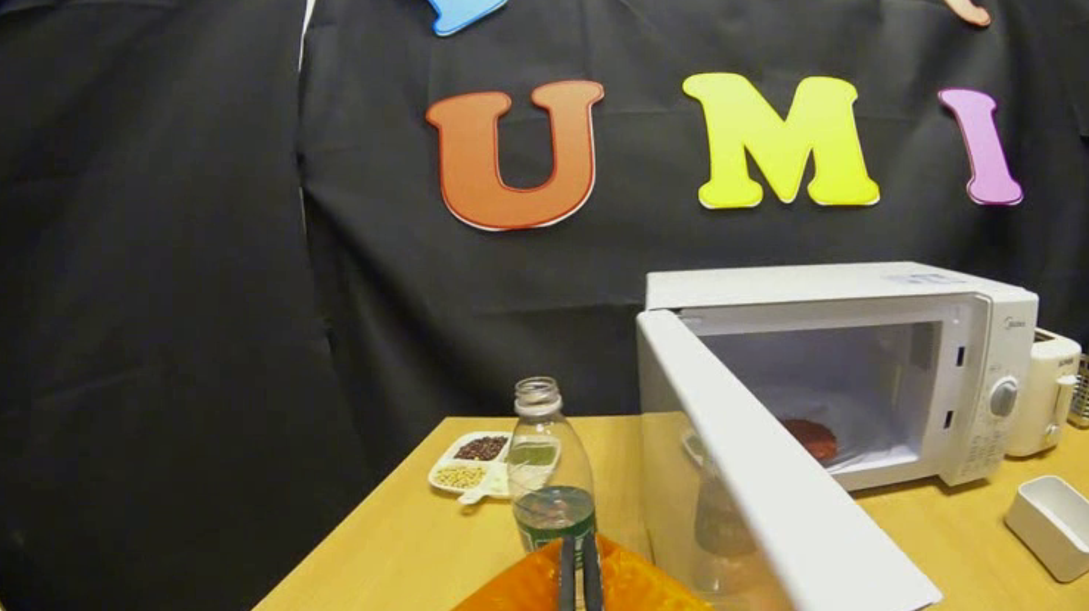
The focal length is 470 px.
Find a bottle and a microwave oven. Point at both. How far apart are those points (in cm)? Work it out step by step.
Bottle: at (547, 463), depth ≈ 29.2 cm
Microwave oven: at (868, 352), depth ≈ 51.7 cm
Offset in the image plane ≈ 38.3 cm
Depth offset = 51.7 - 29.2 = 22.5 cm
Distance = sqrt(offset in the image plane^2 + depth offset^2) = sqrt(38.3^2 + 22.5^2) = 44.4 cm
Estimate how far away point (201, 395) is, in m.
0.53
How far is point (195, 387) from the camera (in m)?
0.52
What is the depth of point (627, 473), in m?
0.53
